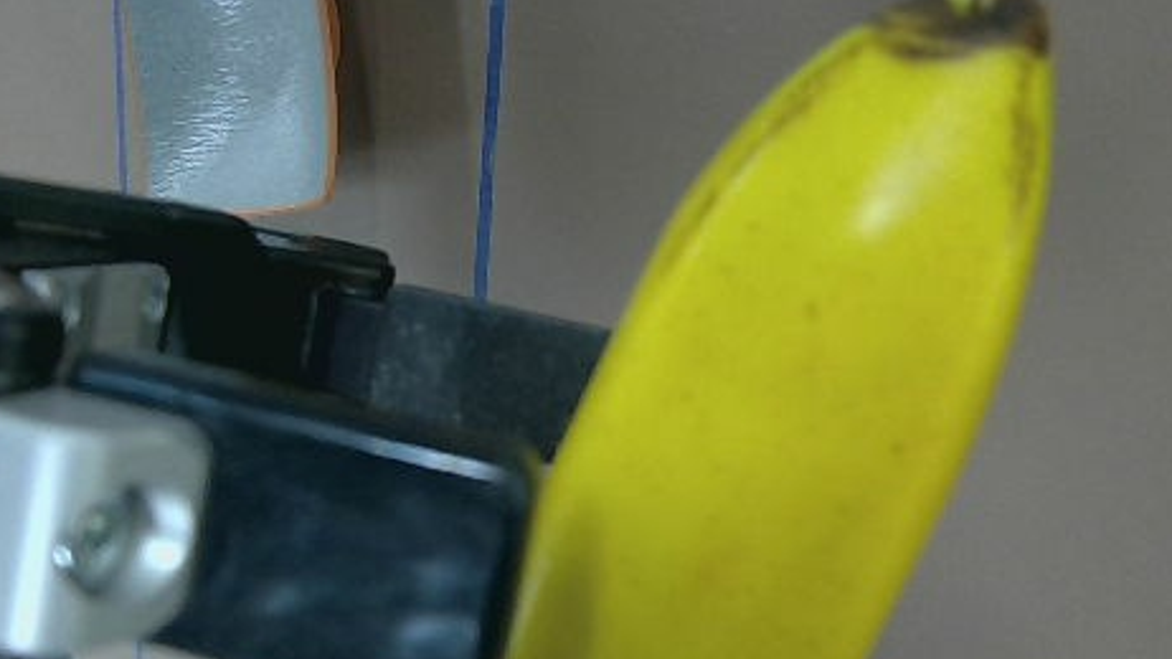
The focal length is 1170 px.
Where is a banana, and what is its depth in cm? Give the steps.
Pixel: (764, 452)
Endpoints: (580, 415), (918, 553)
Size in pixels = sqrt((918 - 580)^2 + (553 - 415)^2) = 365 px
Real size: about 3.3 cm
Depth = focal length * real size / size in pixels = 1170 * 3.3 / 365 = 10.6 cm
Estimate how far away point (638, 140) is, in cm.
53.7
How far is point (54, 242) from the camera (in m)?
0.163
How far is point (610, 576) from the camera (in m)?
0.108
